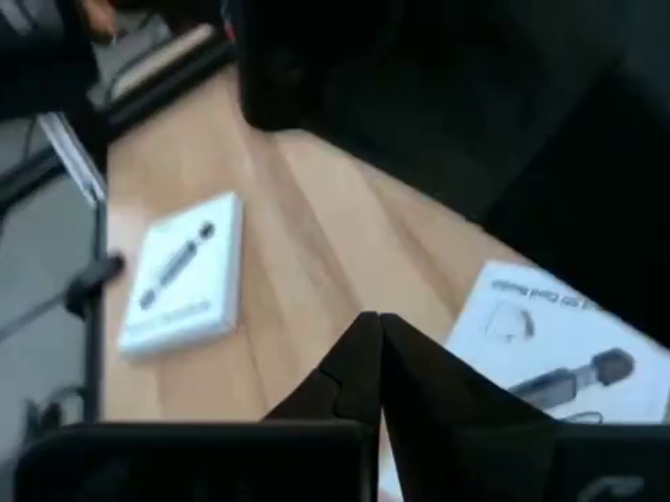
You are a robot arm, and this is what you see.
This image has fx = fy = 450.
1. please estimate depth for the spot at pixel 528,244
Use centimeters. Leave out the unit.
5.1
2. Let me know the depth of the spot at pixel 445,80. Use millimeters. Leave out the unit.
52
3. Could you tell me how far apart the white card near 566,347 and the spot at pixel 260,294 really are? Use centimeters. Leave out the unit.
18.0
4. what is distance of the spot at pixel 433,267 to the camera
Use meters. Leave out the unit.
0.256
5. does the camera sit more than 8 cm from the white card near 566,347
Yes
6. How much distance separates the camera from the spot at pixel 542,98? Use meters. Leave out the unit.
0.051
